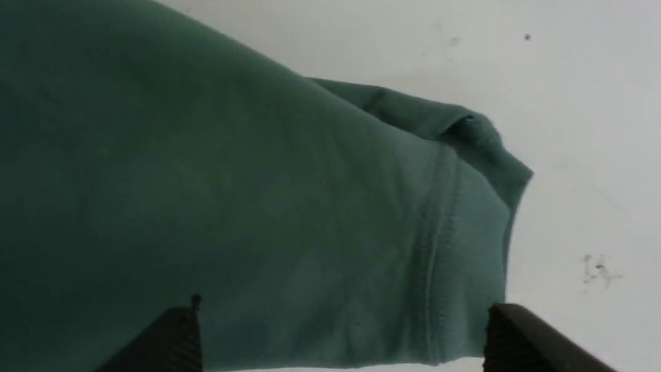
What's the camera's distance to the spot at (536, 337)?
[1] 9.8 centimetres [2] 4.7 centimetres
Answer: [1] 9.8 centimetres
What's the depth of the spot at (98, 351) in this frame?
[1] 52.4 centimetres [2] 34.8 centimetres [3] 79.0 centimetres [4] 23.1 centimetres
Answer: [4] 23.1 centimetres
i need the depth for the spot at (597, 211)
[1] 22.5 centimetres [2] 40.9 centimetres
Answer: [1] 22.5 centimetres
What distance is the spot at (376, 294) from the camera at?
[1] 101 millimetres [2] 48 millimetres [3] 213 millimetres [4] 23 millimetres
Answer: [3] 213 millimetres
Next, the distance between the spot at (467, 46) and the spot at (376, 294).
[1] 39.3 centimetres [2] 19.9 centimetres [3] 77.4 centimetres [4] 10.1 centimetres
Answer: [4] 10.1 centimetres
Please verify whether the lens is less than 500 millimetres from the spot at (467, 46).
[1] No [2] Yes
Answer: [2] Yes
